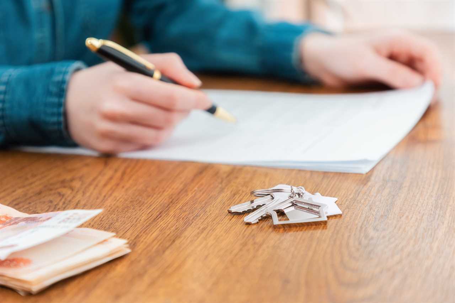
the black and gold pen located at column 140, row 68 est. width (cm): 1.0
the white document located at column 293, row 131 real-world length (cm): 30.0
